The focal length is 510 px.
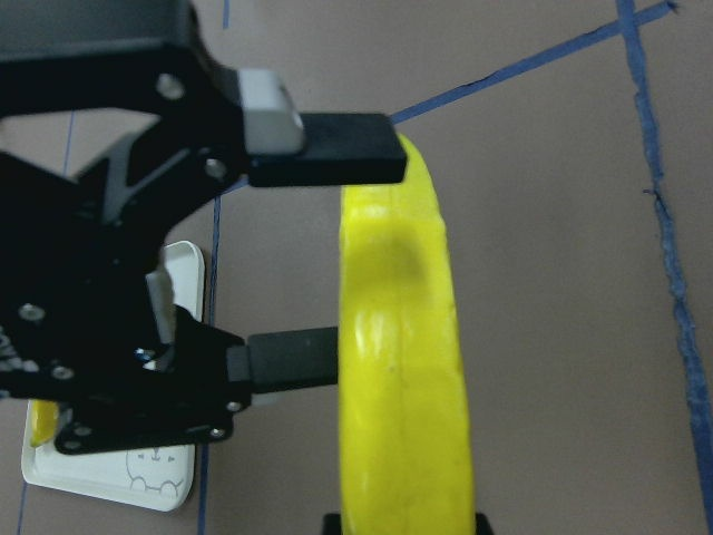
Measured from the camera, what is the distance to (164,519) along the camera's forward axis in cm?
49.8

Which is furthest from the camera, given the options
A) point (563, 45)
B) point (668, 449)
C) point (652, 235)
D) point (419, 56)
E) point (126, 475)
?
point (126, 475)

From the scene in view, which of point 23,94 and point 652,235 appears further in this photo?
point 652,235

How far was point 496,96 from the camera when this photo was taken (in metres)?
0.36

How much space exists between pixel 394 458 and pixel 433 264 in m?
0.05

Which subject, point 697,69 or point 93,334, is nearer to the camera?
point 93,334

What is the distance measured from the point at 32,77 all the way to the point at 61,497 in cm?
69.3

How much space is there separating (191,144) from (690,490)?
11.01 inches

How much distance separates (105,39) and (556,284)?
278mm

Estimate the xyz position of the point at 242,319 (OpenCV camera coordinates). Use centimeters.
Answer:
(-10.9, 5.0, 48.5)

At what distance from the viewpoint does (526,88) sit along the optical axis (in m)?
0.35

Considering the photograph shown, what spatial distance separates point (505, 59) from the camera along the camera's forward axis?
1.186 ft

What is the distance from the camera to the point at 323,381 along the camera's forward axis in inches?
7.31

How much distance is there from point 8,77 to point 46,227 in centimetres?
4.0

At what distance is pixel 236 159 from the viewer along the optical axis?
0.378 ft

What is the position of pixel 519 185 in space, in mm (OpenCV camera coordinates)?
(106, -52, 337)

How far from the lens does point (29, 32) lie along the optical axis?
93 millimetres

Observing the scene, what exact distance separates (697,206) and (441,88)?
0.20 meters

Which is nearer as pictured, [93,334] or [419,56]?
[93,334]

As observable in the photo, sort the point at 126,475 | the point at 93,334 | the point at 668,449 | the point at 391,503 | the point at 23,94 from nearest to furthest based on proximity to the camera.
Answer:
1. the point at 23,94
2. the point at 391,503
3. the point at 93,334
4. the point at 668,449
5. the point at 126,475

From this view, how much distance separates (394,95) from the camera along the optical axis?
41.9 centimetres

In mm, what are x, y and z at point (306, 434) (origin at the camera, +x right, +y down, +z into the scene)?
(-41, 134, 410)

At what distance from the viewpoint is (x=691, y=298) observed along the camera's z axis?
0.27 meters
